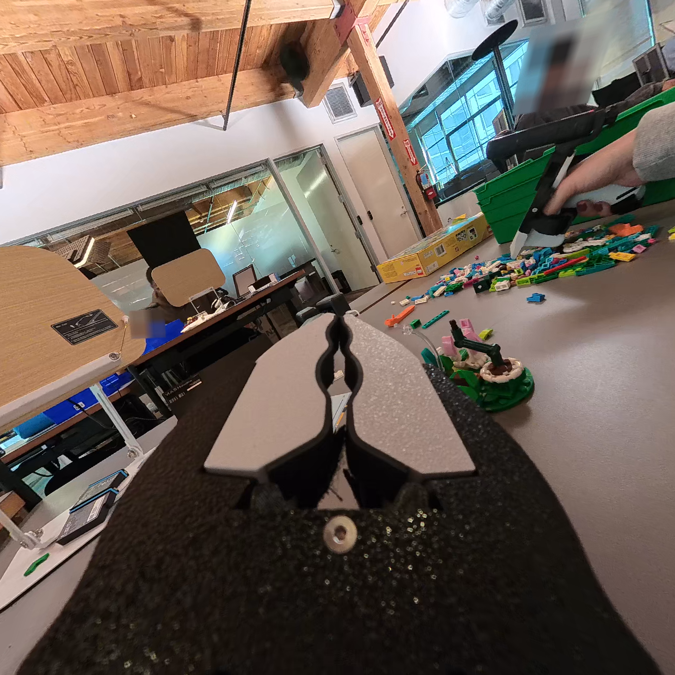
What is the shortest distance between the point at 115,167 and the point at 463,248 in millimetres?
4115

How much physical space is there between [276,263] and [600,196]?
13.566 feet

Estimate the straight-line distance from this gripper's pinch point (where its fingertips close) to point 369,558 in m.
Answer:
0.108

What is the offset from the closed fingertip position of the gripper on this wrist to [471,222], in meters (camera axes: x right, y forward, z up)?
(0.342, 0.578, 0.285)

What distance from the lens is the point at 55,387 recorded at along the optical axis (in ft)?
1.118

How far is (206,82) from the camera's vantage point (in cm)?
353.4

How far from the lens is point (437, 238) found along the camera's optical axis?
0.712 m

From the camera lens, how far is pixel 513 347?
0.262 metres

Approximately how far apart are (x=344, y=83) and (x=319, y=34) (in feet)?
3.819

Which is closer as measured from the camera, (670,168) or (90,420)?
(670,168)

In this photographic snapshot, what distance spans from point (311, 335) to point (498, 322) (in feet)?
0.929

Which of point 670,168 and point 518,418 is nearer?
point 518,418

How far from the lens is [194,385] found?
2.024 ft

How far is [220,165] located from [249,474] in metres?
4.573

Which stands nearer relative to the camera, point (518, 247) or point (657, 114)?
point (657, 114)

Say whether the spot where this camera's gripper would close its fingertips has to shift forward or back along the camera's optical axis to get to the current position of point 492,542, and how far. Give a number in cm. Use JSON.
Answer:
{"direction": "back", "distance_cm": 9.5}

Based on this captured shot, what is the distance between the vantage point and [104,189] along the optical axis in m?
3.154

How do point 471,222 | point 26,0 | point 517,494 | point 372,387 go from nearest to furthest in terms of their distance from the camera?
1. point 517,494
2. point 372,387
3. point 471,222
4. point 26,0

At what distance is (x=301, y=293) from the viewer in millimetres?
4683

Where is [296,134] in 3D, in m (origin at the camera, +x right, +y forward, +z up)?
(-0.609, 4.214, 3.015)

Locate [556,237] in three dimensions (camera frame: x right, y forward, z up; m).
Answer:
(0.305, 0.394, 0.140)

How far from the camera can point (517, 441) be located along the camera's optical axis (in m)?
0.175

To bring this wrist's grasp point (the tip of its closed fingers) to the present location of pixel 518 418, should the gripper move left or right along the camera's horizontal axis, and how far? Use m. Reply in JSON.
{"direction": "right", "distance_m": 0.120}

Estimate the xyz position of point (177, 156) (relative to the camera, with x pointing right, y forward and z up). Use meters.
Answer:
(-1.968, 3.473, 2.214)

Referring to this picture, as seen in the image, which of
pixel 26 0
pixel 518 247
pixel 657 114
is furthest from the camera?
pixel 26 0

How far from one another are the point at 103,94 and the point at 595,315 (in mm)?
4704

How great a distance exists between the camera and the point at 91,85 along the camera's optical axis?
2.903 metres
